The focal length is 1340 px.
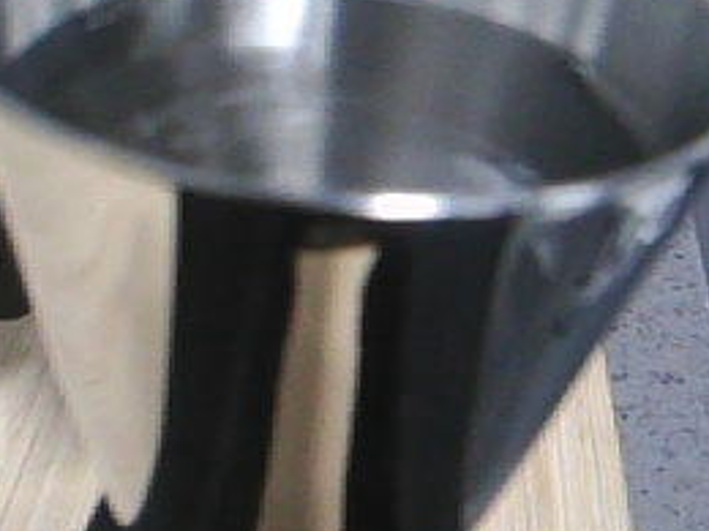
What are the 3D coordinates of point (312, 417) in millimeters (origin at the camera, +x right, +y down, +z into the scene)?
(-2, 8, 72)

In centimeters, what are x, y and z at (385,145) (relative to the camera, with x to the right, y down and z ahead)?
(0.2, -0.9, 10.0)

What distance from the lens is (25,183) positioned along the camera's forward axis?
0.071 m

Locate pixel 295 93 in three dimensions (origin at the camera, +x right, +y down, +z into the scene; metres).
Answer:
(-0.004, -0.013, 0.101)

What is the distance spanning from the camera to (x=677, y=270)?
376mm

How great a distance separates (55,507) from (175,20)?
0.165 m

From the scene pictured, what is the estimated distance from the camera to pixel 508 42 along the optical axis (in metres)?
0.101

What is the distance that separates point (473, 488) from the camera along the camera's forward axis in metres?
0.082

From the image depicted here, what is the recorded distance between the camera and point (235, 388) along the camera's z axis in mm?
71

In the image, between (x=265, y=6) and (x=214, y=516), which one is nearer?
(x=214, y=516)

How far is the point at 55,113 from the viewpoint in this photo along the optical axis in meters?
0.091

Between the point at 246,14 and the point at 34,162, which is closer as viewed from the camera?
the point at 34,162

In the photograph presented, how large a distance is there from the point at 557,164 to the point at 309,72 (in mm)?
20

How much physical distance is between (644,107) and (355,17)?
0.023m

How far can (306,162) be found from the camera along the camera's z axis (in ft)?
0.324

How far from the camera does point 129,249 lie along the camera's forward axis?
2.66 inches

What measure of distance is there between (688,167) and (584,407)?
0.222 m

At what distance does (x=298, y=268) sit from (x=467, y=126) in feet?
0.126

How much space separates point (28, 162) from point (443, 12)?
4.3cm

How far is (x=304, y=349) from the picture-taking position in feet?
0.224

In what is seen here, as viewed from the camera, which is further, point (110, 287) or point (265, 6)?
point (265, 6)
